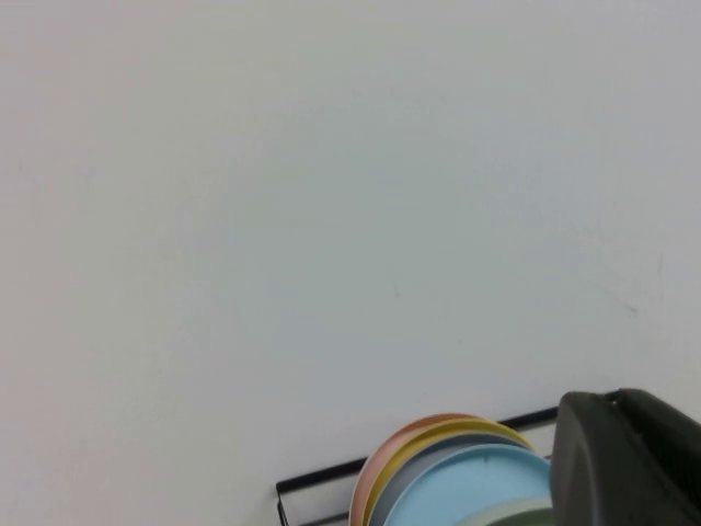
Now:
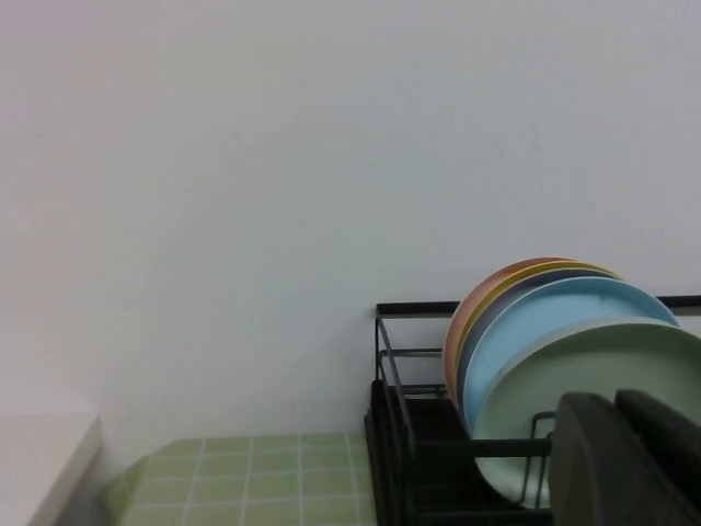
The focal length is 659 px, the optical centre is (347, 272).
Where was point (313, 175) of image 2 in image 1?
[188, 370]
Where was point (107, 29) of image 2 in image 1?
out of view
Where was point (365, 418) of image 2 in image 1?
out of view
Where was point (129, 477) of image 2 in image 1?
out of view
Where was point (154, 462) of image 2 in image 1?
out of view
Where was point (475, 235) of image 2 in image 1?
[362, 394]
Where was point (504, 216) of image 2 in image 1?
[386, 371]
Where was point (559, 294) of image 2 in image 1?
[448, 463]
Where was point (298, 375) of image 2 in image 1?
out of view
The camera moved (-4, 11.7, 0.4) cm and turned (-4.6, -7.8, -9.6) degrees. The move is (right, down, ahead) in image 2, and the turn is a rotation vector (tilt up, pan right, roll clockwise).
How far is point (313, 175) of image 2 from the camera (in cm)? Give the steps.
In image 1: (188, 370)
Lens distortion: small
Corrected for the turn = (188, 370) rotated by (4.6, 7.8, 9.6) degrees = (272, 295)
Shift in y = 295 - 175 = 120 px
Pixels from centre = 295 - 272 = 23 px
Depth = (focal length * move down - pixels from centre * move ahead) / shift = (659 * 11.7 - 23 * 0.4) / 120 = (7710.3 - 9.2) / 120 = 7701.1 / 120 = 64.2 cm
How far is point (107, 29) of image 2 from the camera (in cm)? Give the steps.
In image 1: out of view, so can't triangulate
Depth by eye ≈ 59.9 cm
